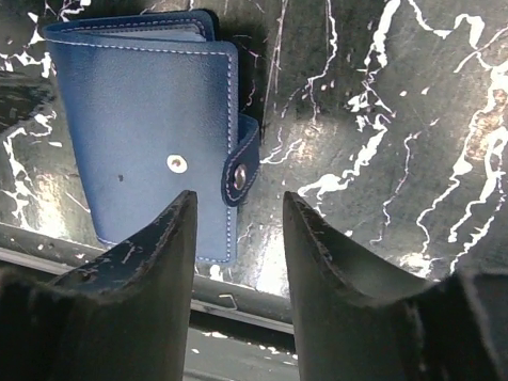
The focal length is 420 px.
### how far left-right is the blue card holder at (148, 80) relative to the hand
4 centimeters to the left, approximately.

### How much further along its pointing direction must the tool tip go to reach the level of the blue card holder at (148, 80)?
Still 4 centimeters.

